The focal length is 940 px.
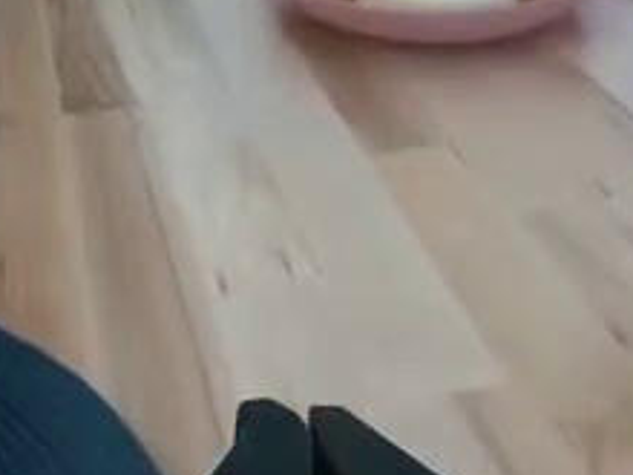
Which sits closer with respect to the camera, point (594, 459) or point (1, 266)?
point (594, 459)

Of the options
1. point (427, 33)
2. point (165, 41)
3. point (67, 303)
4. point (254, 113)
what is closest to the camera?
point (67, 303)

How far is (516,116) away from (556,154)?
3.6 cm

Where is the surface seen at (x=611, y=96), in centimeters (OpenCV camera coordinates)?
(14.0, -6.7, 47.0)

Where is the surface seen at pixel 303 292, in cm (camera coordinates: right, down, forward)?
(-0.6, 2.1, 35.1)

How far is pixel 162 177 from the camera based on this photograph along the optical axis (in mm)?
417

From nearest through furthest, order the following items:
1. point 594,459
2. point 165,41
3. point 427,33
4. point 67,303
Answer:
point 594,459, point 67,303, point 427,33, point 165,41

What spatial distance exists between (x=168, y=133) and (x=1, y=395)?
183mm

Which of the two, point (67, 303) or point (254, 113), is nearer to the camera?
point (67, 303)

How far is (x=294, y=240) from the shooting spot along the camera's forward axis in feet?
1.24

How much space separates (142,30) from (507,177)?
24.4 cm

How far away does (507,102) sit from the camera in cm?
46.6

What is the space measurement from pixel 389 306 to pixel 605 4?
297mm

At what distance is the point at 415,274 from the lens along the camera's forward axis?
0.36 metres

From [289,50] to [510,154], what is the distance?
0.15 metres

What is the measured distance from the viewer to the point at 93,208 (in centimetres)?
39.6

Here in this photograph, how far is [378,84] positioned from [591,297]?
18.2 centimetres

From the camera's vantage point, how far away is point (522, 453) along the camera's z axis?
0.952 feet

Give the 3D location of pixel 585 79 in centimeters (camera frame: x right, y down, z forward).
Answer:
(13.1, -7.8, 48.4)

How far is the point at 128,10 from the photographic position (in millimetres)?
568

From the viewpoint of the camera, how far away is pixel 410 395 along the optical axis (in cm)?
30.9

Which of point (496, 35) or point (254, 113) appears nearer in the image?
point (254, 113)

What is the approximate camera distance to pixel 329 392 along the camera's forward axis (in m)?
0.31
